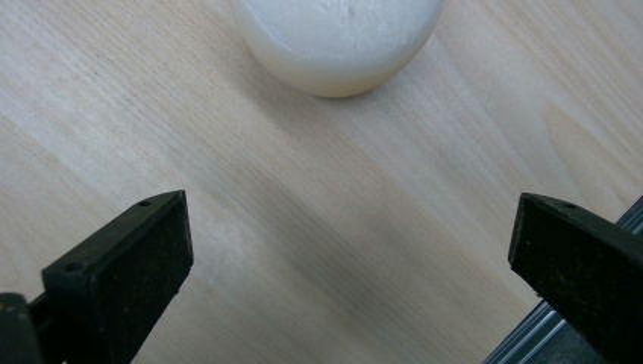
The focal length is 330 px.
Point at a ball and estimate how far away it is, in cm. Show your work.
Location: (338, 40)
Edge pixels: (250, 48), (419, 48)
Size in pixels = 419 - 250 = 169 px
True size: about 5.0 cm
Depth = focal length * true size / size in pixels = 330 * 5.0 / 169 = 9.8 cm
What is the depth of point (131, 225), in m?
0.070
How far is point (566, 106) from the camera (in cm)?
13.6
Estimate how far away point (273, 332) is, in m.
0.139
